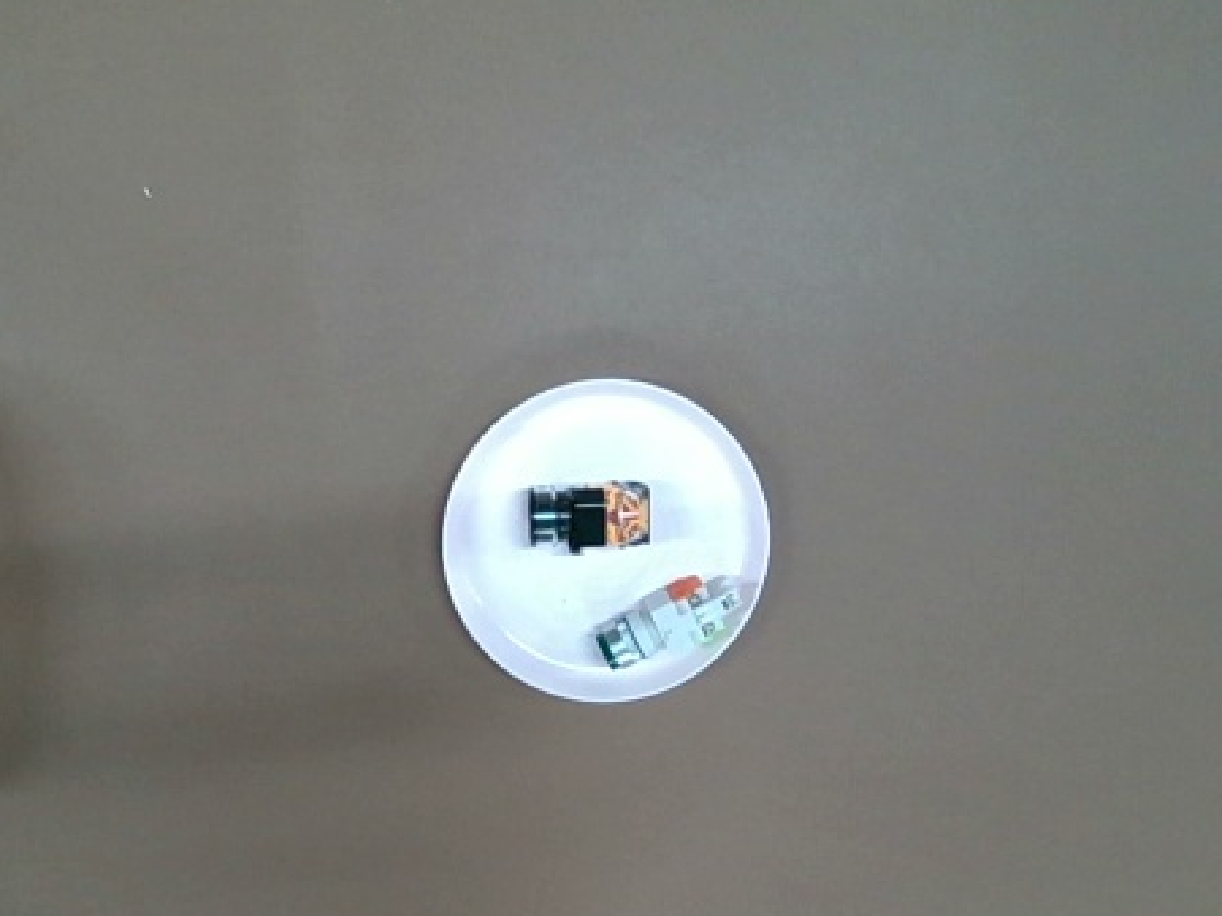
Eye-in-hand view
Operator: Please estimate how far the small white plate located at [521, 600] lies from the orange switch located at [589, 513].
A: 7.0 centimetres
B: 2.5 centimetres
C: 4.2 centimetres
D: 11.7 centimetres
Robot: A: 7.0 centimetres
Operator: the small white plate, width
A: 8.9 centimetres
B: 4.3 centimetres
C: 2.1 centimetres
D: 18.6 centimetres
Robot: D: 18.6 centimetres
